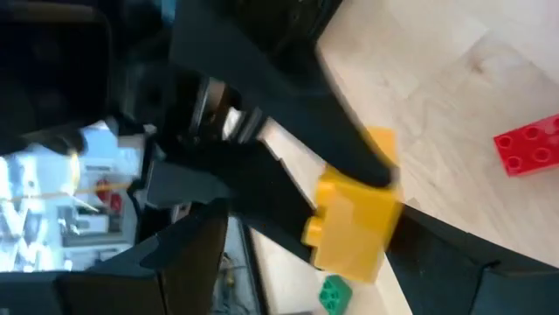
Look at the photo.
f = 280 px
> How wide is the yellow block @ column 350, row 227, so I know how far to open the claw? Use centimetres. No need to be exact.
2 centimeters
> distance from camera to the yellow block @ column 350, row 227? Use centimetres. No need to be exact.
8 centimeters
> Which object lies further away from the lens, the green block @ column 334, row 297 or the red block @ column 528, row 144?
the green block
